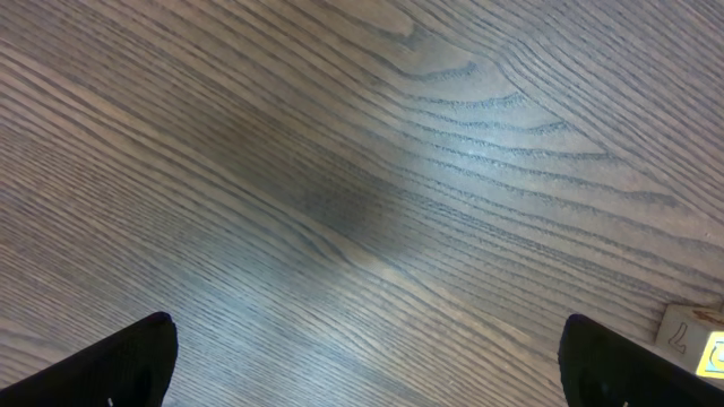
point <427, 347> distance from viewpoint ... 24.1cm
distance camera to point <94, 66> ... 20.1cm
measured depth of point <173, 213> ... 22.0cm
